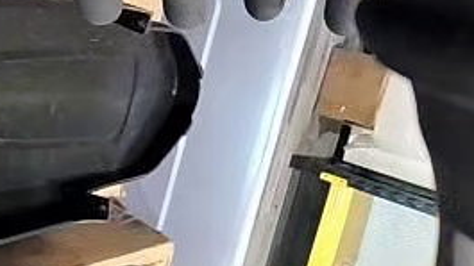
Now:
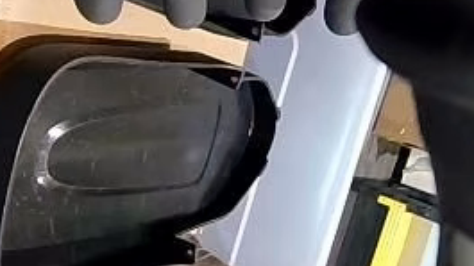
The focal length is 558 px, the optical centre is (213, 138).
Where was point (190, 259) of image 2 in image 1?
[102, 215]
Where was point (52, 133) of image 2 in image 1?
out of view
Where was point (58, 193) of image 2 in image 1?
out of view
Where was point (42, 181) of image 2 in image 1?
out of view
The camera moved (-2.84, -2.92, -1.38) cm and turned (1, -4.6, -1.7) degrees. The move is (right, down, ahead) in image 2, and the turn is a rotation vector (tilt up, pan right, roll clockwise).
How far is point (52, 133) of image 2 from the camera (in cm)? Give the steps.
In image 1: out of view, so can't triangulate
Depth ≈ 32.4 cm
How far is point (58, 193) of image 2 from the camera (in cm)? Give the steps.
In image 1: out of view, so can't triangulate
Depth ≈ 33.7 cm
